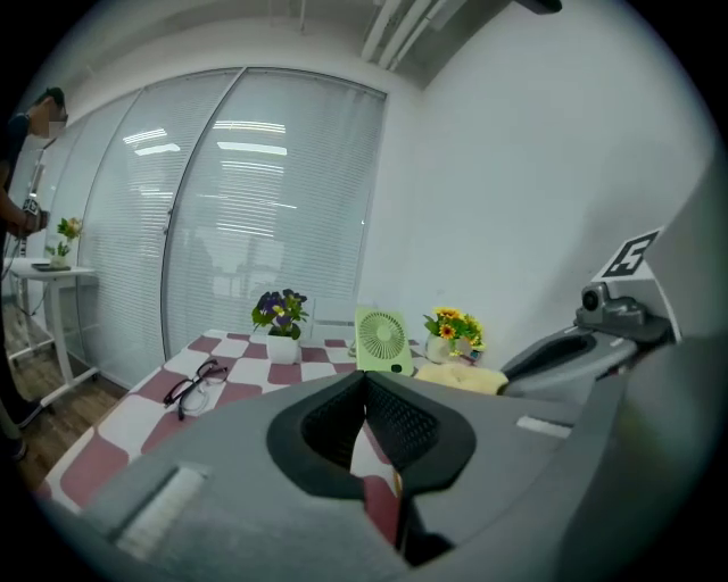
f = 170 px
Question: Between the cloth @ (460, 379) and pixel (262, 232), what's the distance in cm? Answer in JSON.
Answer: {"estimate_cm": 91.4}

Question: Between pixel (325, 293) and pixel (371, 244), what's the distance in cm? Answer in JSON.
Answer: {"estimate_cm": 35.4}

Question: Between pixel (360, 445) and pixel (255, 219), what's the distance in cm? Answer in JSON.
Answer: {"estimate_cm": 93.1}

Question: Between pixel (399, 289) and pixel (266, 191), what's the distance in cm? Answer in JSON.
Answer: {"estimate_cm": 88.7}

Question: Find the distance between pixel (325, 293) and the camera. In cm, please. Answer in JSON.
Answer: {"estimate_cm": 86.1}

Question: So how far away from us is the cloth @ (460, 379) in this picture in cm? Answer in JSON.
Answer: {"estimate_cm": 10.2}

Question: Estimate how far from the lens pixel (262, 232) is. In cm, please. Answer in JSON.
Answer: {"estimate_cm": 74.2}

